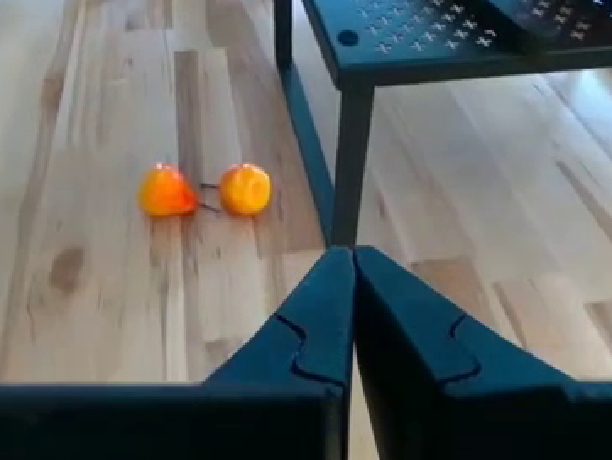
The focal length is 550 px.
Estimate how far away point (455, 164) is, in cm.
39.0
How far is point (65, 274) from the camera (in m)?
0.31
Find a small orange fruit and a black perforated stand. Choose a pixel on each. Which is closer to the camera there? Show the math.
Small orange fruit: at (245, 186), depth ≈ 33.5 cm
Black perforated stand: at (399, 34), depth ≈ 25.3 cm
Comparison: 25.3 < 33.5
Closer: black perforated stand
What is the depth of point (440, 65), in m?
0.24
